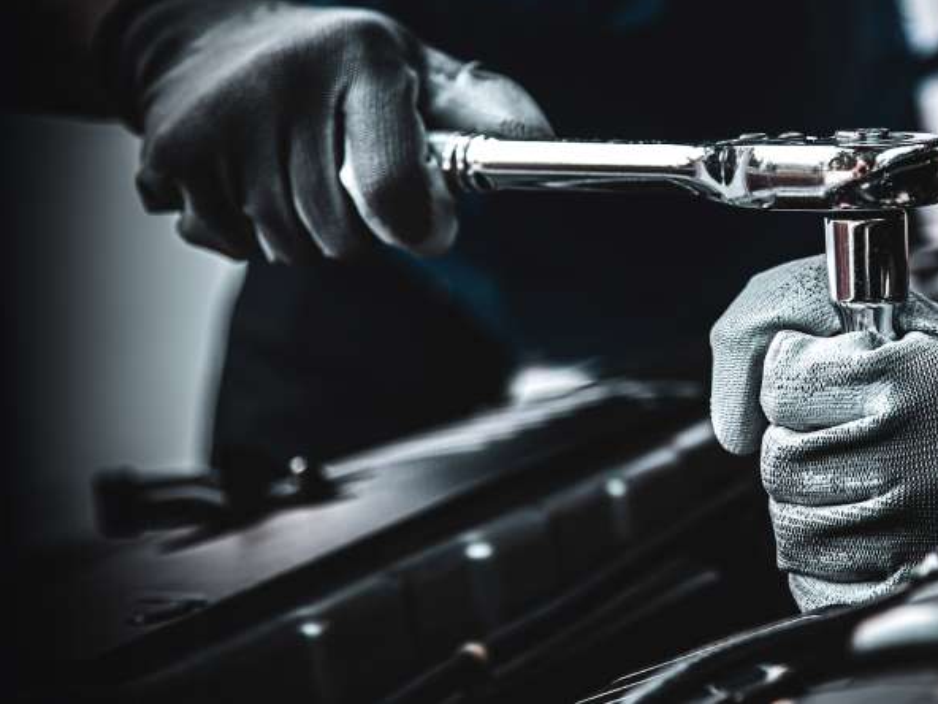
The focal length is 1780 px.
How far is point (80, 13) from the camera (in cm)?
74.2
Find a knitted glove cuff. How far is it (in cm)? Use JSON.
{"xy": [163, 26], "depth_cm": 71.5}
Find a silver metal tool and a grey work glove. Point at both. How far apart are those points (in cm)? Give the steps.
Silver metal tool: at (747, 181), depth ~ 51.9 cm
Grey work glove: at (292, 116), depth ~ 65.5 cm
Difference across the image ~ 15.4 cm
Depth difference = 65.5 - 51.9 = 13.6 cm
Total distance = sqrt(difference across the image**2 + depth difference**2) = sqrt(15.4**2 + 13.6**2) = 20.5 cm
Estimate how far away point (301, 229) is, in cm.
68.1
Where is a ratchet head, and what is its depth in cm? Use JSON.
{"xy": [829, 170], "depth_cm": 50.0}
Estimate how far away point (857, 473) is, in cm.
52.6
